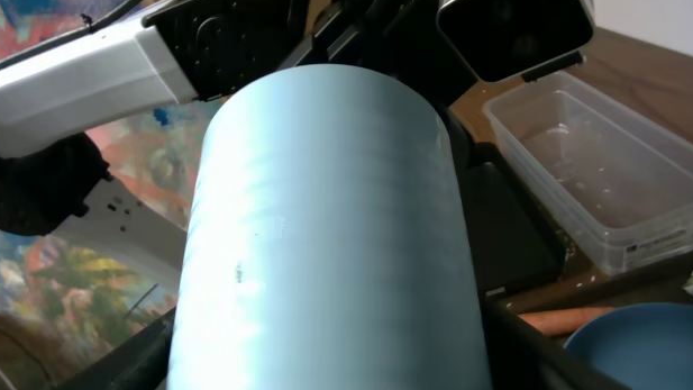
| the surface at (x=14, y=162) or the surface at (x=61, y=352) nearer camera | the surface at (x=14, y=162) |
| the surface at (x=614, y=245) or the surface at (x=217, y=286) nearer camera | the surface at (x=217, y=286) |
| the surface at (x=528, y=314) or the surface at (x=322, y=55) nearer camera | the surface at (x=322, y=55) |
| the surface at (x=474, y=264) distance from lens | 51 cm |
